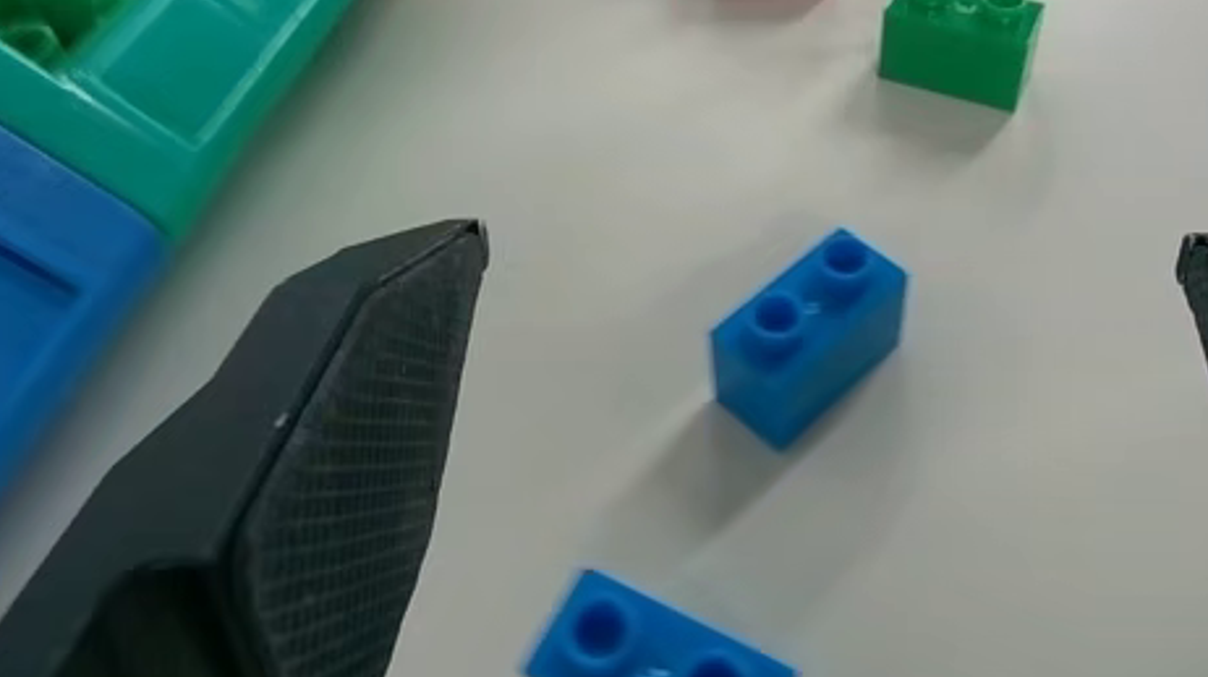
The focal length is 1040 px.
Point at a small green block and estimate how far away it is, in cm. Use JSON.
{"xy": [955, 37], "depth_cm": 21.9}
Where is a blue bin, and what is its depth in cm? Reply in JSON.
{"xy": [37, 260], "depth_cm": 15.1}
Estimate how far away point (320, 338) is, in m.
0.069
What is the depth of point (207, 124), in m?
0.183
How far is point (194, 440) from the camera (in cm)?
6.2
